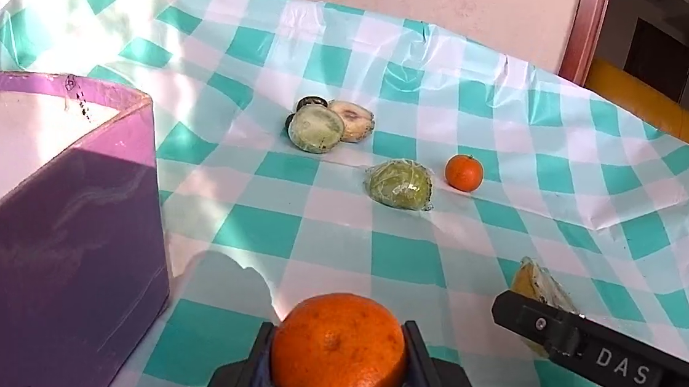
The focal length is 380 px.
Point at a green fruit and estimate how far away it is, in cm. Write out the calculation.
Pixel: (398, 183)
Opposite edges: (366, 180), (432, 186)
Span in pixels = sqrt((432 - 366)^2 + (186 - 180)^2) = 66 px
Physical span: about 6.3 cm
Depth = focal length * physical span / span in pixels = 380 * 6.3 / 66 = 36.3 cm
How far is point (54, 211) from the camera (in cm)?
9.4
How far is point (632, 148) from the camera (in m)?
0.457
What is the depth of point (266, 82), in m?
0.473
